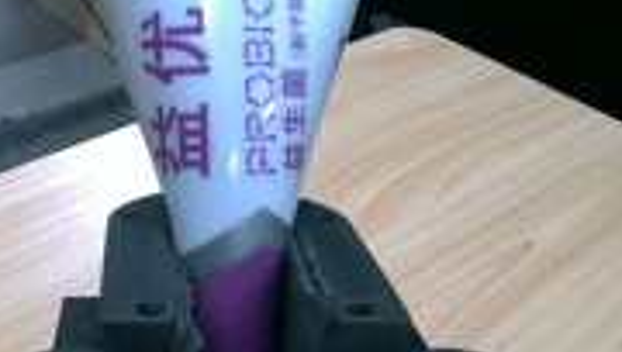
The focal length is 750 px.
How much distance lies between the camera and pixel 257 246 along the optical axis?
9.1 centimetres

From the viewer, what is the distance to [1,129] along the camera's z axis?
137.3 cm

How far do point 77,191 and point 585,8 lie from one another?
45.50 inches

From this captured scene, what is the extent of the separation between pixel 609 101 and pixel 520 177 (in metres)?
1.030

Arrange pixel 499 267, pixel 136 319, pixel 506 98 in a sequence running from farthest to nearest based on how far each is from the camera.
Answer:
pixel 506 98
pixel 499 267
pixel 136 319

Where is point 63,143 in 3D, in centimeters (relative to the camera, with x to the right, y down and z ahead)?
(-46.8, -6.4, 137.3)

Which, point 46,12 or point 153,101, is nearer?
point 153,101

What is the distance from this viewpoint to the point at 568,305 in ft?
1.115

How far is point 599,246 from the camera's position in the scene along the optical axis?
374 millimetres

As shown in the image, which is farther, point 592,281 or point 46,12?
point 46,12

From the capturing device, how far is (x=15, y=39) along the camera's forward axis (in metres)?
1.645

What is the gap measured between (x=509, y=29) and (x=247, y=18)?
143.1 cm

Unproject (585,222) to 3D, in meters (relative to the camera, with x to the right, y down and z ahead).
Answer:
(0.126, 0.023, 0.389)

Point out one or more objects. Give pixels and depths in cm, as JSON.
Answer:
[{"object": "tube", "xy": [236, 63], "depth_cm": 8.7}]

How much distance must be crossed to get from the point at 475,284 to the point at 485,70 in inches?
7.81

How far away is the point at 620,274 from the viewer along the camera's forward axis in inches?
14.24

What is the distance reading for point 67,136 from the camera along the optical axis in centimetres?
139.8

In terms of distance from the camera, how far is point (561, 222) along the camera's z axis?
38.6cm
